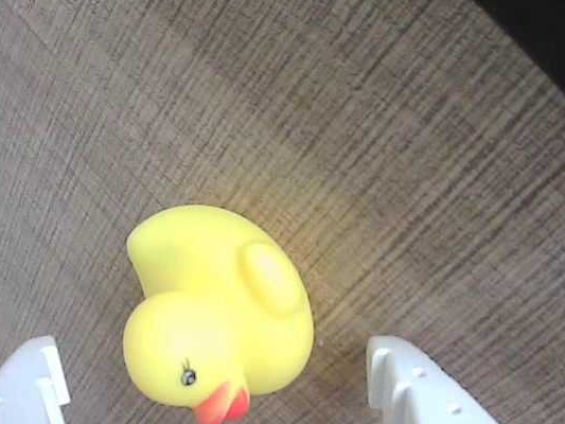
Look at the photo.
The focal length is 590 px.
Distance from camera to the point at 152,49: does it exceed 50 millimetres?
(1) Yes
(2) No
(1) Yes
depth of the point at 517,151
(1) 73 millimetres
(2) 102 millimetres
(1) 73 millimetres
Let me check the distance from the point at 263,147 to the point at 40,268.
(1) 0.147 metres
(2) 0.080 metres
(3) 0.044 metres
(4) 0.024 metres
(2) 0.080 metres
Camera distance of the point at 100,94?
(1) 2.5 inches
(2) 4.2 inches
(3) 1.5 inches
(2) 4.2 inches
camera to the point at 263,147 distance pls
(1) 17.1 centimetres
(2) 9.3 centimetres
(2) 9.3 centimetres
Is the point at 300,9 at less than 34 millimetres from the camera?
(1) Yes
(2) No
(2) No
